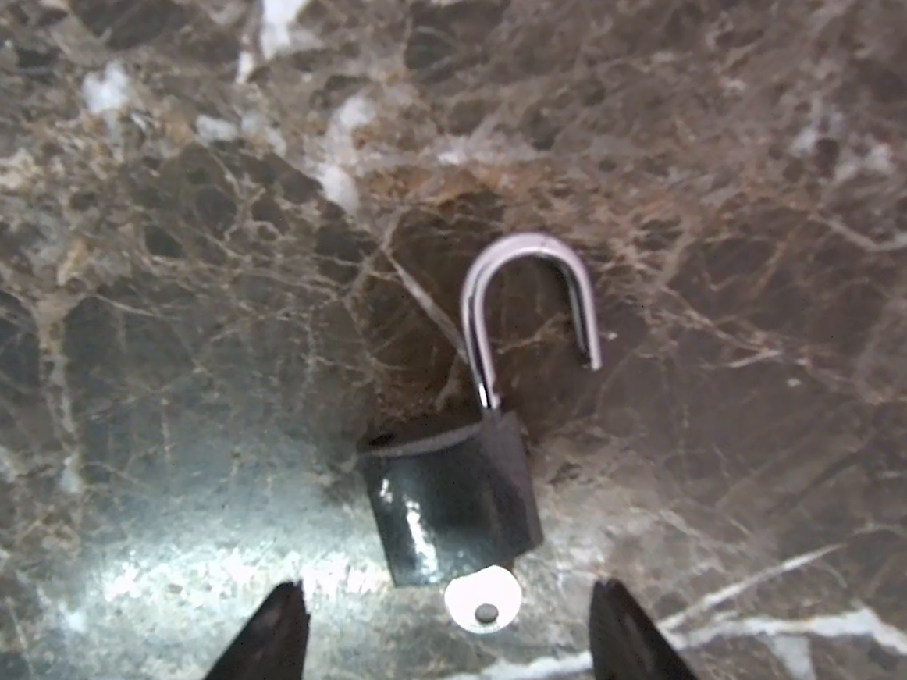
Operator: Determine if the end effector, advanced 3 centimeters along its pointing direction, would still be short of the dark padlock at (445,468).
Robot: No.
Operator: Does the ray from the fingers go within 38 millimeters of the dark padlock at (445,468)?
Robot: Yes.
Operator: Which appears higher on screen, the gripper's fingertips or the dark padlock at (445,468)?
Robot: The dark padlock at (445,468).
